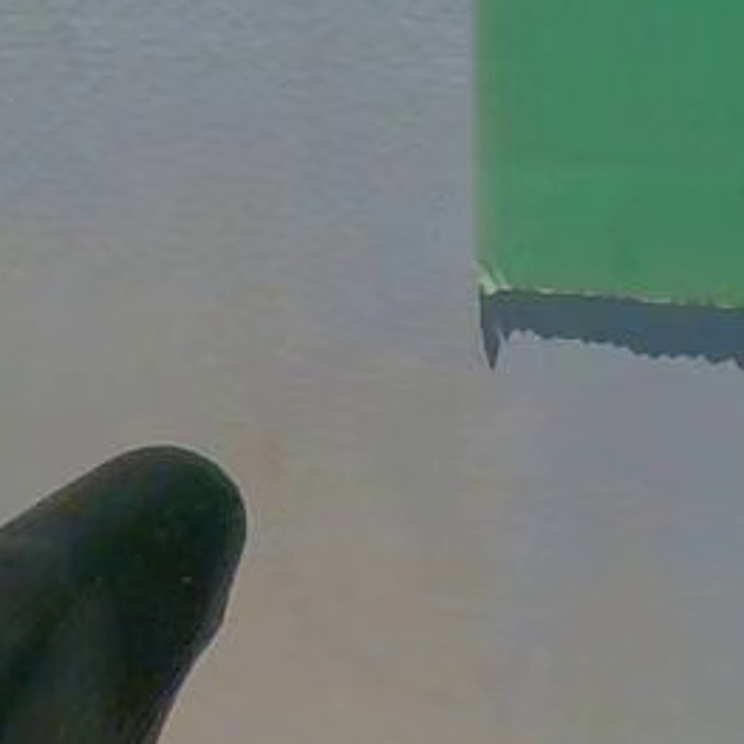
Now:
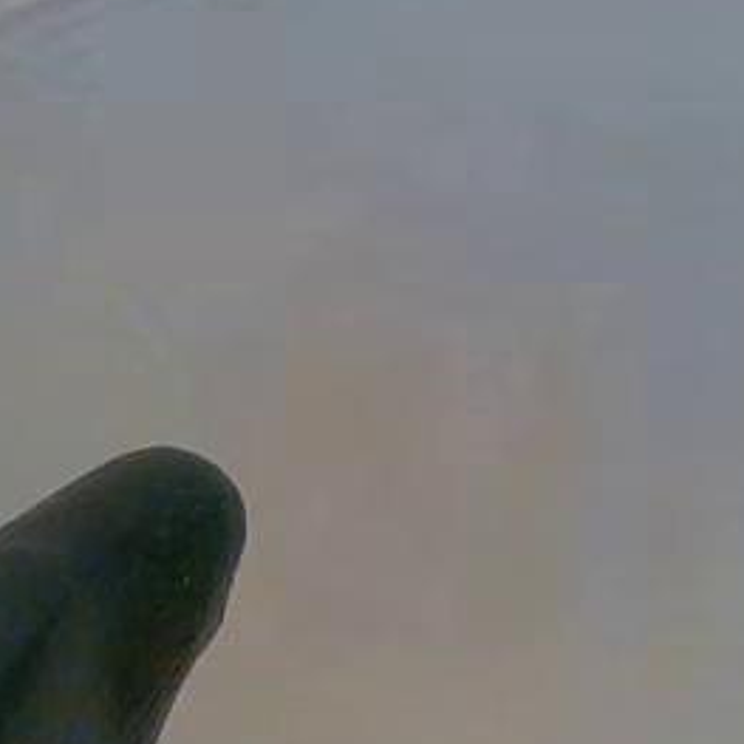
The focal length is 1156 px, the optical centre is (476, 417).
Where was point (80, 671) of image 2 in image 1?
on the gripper
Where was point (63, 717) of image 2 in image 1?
on the gripper
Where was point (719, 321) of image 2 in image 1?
[289, 312]
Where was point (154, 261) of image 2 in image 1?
out of view
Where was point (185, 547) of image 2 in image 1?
on the gripper
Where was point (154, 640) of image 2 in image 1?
on the gripper
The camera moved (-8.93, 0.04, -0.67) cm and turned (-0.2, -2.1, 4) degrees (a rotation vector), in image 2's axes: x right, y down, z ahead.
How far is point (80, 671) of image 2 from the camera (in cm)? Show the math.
Same point in image 1: it moves with the camera, so can't triangulate
Depth by eye ~ 7.3 cm
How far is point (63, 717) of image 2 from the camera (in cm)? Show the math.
Same point in image 1: it moves with the camera, so can't triangulate
Depth by eye ~ 7.0 cm
